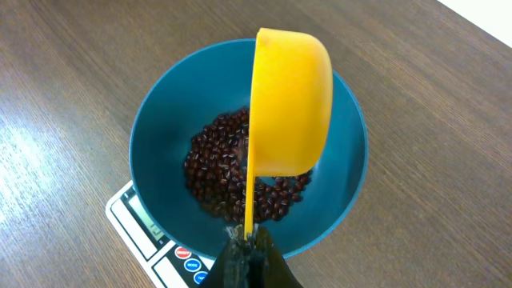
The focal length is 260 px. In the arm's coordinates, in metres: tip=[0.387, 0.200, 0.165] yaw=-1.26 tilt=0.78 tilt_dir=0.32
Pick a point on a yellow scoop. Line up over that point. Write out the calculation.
Yellow scoop: at (292, 104)
Going straight down, the gripper lands at: (255, 239)
Error right in the image ≈ 0.015 m
Error up in the image ≈ 0.049 m
Image right, in the arm's axes = (cos(yaw), sin(yaw)) = (cos(-1.26), sin(-1.26)) = (0.306, -0.952)
Image up, in the arm's axes = (-sin(yaw), cos(yaw)) = (0.952, 0.306)
Move = error right × image right + error up × image up = 0.015 × (0.306, -0.952) + 0.049 × (0.952, 0.306) = (0.051, 0.001) m
Target = tip + move = (0.387, 0.200) + (0.051, 0.001) = (0.438, 0.201) m
Length of the move = √(0.051² + 0.001²) = 0.051 m
Lined up to begin with (within 0.02 m)? 0.051 ≥ 0.02, so no
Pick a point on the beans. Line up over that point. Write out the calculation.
Beans: at (216, 173)
Going straight down, the gripper lands at: (255, 239)
Error right in the image ≈ -0.035 m
Error up in the image ≈ 0.057 m
Image right, in the arm's axes = (cos(yaw), sin(yaw)) = (cos(-1.26), sin(-1.26)) = (0.306, -0.952)
Image up, in the arm's axes = (-sin(yaw), cos(yaw)) = (0.952, 0.306)
Move = error right × image right + error up × image up = -0.035 × (0.306, -0.952) + 0.057 × (0.952, 0.306) = (0.044, 0.051) m
Target = tip + move = (0.387, 0.200) + (0.044, 0.051) = (0.431, 0.251) m
Length of the move = √(0.044² + 0.051²) = 0.067 m
Lined up to begin with (within 0.02 m)? 0.067 ≥ 0.02, so no
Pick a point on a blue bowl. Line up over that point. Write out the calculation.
Blue bowl: at (156, 127)
Going straight down, the gripper lands at: (255, 239)
Error right in the image ≈ -0.080 m
Error up in the image ≈ 0.085 m
Image right, in the arm's axes = (cos(yaw), sin(yaw)) = (cos(-1.26), sin(-1.26)) = (0.306, -0.952)
Image up, in the arm's axes = (-sin(yaw), cos(yaw)) = (0.952, 0.306)
Move = error right × image right + error up × image up = -0.080 × (0.306, -0.952) + 0.085 × (0.952, 0.306) = (0.056, 0.102) m
Target = tip + move = (0.387, 0.200) + (0.056, 0.102) = (0.443, 0.302) m
Length of the move = √(0.056² + 0.102²) = 0.116 m
Lined up to begin with (within 0.02 m)? 0.116 ≥ 0.02, so no
